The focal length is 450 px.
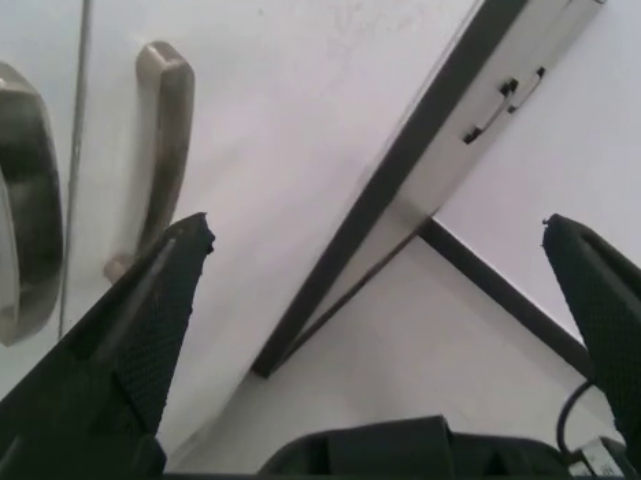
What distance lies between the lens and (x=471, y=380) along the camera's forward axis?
3.261ft

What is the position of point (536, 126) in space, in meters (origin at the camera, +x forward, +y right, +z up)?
(0.974, 0.481, 0.254)

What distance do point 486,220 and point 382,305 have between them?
1.158 ft

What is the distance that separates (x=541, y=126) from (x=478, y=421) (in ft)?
2.161

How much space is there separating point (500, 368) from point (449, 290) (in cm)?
23.0

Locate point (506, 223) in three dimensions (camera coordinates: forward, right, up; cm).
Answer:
(108.9, 46.0, 4.1)

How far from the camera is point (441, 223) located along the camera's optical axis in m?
1.179

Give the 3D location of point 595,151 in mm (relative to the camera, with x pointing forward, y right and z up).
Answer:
(930, 590, 192)

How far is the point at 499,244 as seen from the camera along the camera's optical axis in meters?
1.118

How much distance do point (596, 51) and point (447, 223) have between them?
50.4 centimetres

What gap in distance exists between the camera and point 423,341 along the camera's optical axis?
101.3 cm

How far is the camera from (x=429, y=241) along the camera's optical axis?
1.223 meters

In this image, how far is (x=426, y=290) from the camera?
1.128 m

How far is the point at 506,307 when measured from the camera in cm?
117.0

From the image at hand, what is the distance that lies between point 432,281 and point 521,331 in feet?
0.962

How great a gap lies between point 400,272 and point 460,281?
0.679ft

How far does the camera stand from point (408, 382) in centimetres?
91.9

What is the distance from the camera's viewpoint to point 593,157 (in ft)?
3.069
